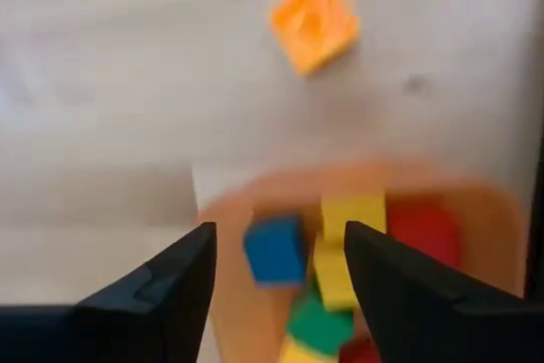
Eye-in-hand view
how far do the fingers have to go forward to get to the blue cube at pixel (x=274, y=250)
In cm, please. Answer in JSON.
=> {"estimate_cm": 5.6}
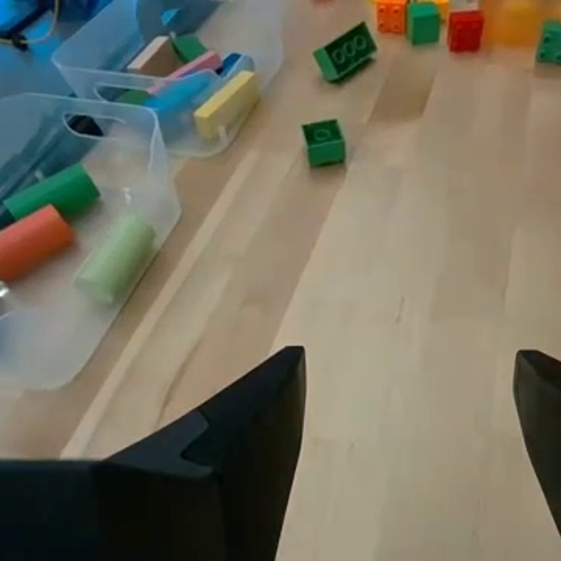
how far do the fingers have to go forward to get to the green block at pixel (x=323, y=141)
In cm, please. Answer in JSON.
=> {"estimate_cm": 34.0}
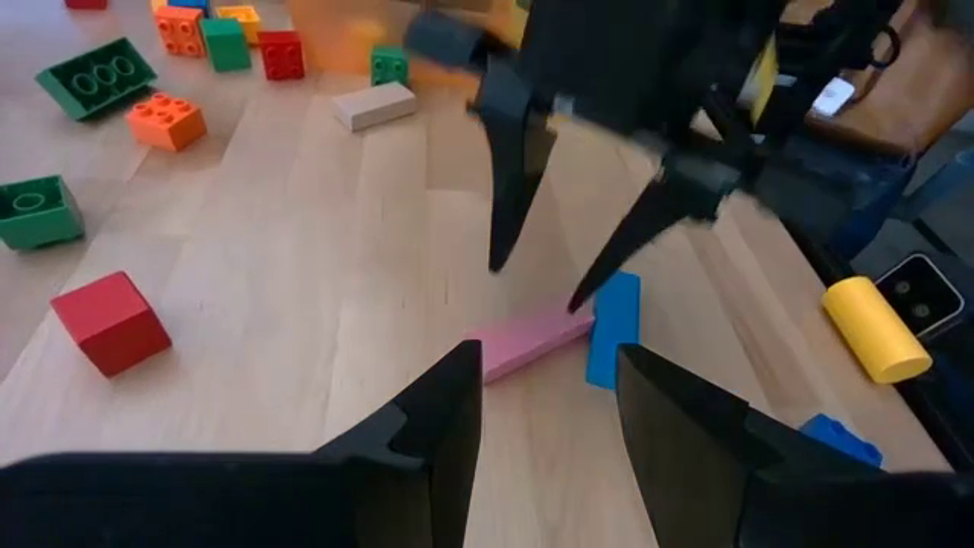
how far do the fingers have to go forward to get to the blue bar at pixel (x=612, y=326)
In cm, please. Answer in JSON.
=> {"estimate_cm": 15.0}
